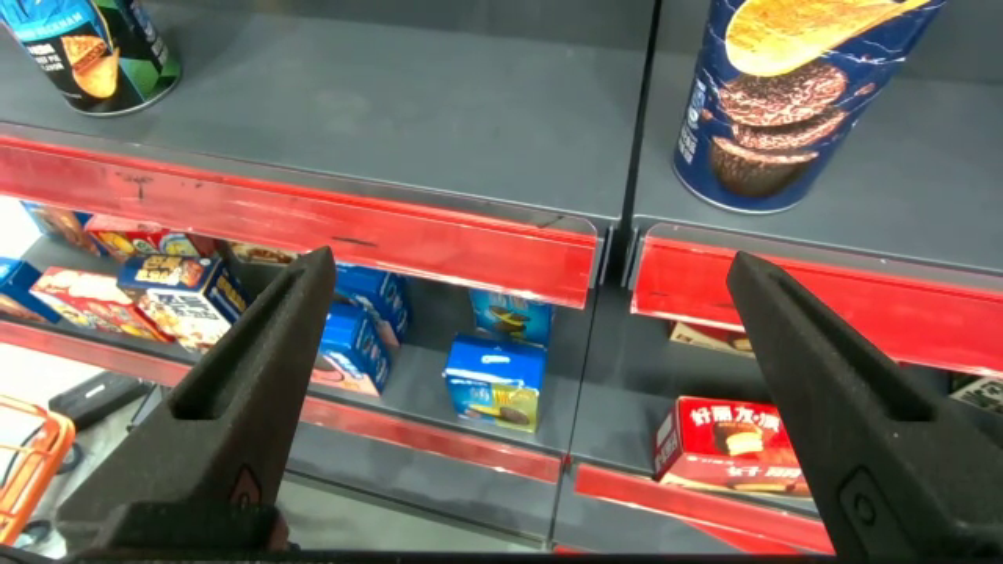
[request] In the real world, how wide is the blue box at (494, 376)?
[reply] 9.7 cm
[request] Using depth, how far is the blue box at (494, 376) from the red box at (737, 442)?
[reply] 23.6 cm
